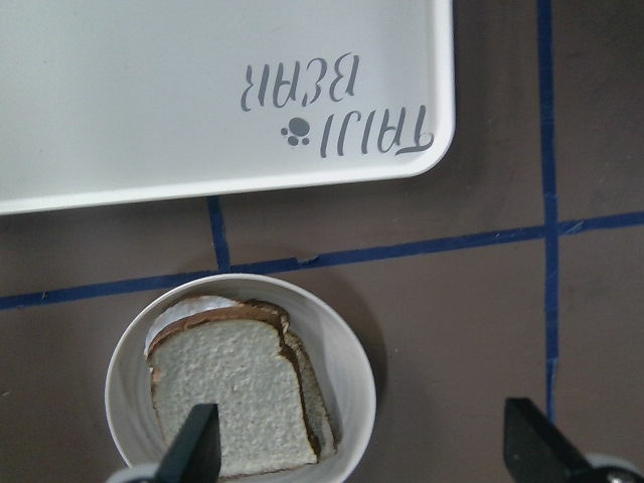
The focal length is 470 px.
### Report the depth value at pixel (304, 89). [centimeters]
32.3 cm

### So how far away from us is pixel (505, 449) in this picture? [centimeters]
14.6 cm

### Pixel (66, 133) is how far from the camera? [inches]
12.9 in

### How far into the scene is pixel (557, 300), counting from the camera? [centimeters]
35.5 cm

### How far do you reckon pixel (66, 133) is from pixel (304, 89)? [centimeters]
16.9 cm

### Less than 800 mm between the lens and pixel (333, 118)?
yes

